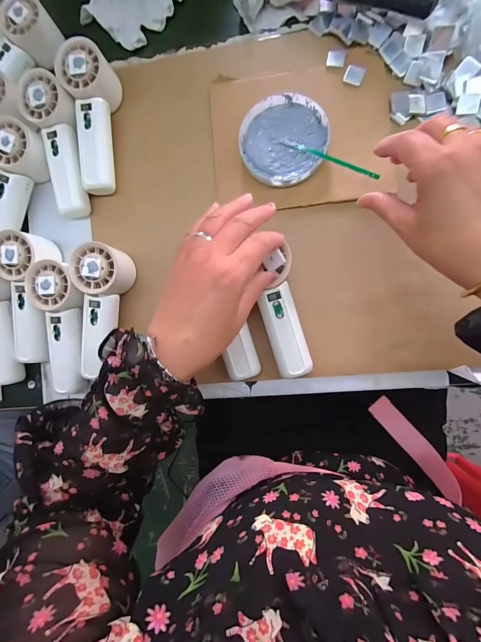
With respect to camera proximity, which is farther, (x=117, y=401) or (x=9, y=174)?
(x=9, y=174)

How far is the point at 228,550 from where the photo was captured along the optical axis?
19.6 centimetres

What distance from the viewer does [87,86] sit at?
337mm

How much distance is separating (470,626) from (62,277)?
42.5 cm

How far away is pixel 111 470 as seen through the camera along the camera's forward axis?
0.804 ft

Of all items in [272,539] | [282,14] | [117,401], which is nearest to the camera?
[272,539]

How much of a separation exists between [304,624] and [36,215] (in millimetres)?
492

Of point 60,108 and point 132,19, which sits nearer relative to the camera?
point 60,108

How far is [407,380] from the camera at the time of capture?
33.5 cm

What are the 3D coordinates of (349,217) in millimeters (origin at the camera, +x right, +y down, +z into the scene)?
(123, -117, 332)

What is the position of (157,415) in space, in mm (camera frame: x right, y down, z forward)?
(-67, 76, 236)

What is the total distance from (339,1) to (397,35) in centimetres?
7.9

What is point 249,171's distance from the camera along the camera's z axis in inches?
13.88

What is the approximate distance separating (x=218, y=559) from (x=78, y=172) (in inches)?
16.49

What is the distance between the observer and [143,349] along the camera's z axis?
0.222 meters

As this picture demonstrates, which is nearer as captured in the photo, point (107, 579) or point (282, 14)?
point (107, 579)

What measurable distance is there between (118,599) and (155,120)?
0.480 metres

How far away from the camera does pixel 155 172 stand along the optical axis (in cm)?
37.4

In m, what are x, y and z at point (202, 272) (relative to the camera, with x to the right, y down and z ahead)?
(-0.030, -0.037, 0.227)

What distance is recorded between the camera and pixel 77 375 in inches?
13.92

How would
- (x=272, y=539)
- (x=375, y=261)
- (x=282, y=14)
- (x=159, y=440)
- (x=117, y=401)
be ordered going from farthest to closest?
(x=282, y=14), (x=375, y=261), (x=159, y=440), (x=117, y=401), (x=272, y=539)

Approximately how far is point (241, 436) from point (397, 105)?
533 mm

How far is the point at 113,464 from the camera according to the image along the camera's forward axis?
0.247 m
